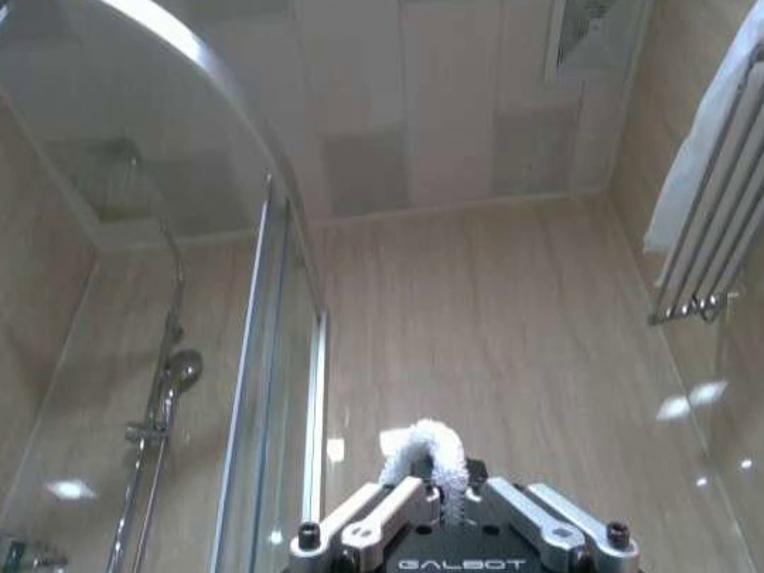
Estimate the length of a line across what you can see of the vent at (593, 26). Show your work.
Actual size ≈ 26.4 cm
Endpoints: (551, 22), (637, 32)
Apparent size = √((637 - 551)² + (32 - 22)²) = 87 px
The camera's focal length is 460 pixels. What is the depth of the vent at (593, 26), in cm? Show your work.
Distance from the camera = focal length × actual size / apparent size = 460 × 26.4 / 87 = 139.6 cm
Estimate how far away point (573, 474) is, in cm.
121.3
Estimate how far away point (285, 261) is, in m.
1.046
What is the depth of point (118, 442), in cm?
126.4
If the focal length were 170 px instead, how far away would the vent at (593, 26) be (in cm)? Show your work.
Distance from the camera = focal length × actual size / apparent size = 170 × 26.4 / 87 = 51.6 cm
